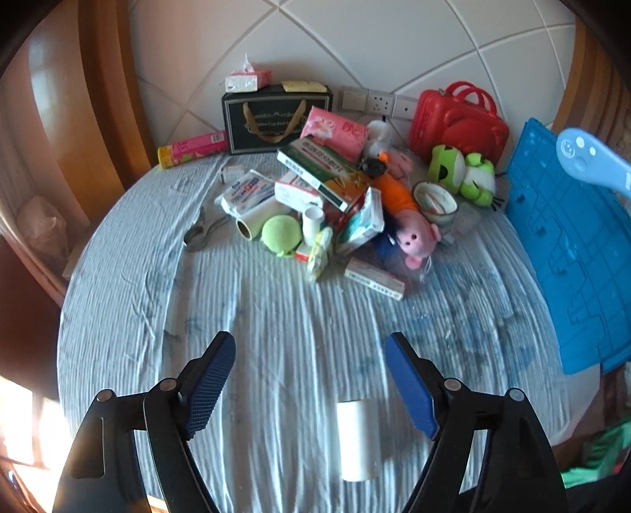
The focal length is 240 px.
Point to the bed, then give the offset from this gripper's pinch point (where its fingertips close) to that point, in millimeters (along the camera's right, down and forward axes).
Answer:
(275,315), offset (-52, 32, 219)

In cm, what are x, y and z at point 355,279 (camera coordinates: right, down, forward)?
(7.1, 1.6, 38.8)

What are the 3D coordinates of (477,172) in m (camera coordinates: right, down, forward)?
(0.440, -0.258, 0.499)

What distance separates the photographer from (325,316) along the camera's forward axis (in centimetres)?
35.2

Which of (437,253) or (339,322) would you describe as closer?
(339,322)

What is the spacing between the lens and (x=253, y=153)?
61.7cm

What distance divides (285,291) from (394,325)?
0.176 m

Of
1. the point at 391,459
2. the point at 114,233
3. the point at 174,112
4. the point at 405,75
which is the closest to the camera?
the point at 391,459

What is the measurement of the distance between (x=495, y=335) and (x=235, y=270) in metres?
0.475

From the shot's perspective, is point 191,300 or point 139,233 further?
point 139,233

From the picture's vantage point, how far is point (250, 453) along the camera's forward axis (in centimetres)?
23.4

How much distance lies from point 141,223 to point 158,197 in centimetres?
9.1

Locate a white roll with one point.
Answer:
(357, 439)

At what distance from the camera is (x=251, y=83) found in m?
0.447

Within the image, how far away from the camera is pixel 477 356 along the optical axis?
31.4cm

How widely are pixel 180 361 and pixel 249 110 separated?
56.4 cm

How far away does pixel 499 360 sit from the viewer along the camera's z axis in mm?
307

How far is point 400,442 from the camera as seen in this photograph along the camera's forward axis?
24.6 cm

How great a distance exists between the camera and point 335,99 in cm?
59.5
